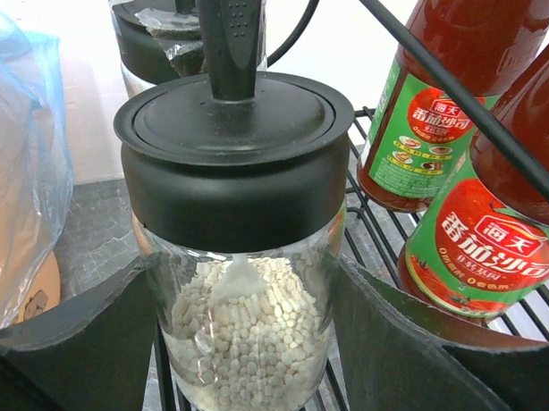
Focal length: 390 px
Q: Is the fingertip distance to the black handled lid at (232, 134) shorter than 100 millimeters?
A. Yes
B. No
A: A. Yes
